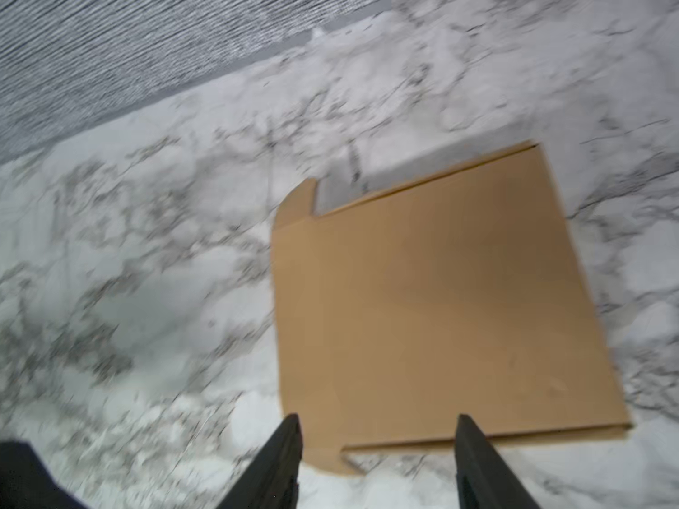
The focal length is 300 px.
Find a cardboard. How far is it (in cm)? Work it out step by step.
Pixel: (434, 312)
Edge pixels: (277, 338), (585, 287)
Apparent size = √((585 − 277)² + (338 − 287)²) = 312 px
True size ≈ 19.6 cm
Distance = focal length × true size ÷ apparent size = 300 × 19.6 ÷ 312 = 18.8 cm
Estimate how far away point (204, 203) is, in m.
0.347
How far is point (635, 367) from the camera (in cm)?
18.7
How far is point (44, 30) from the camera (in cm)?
32.8
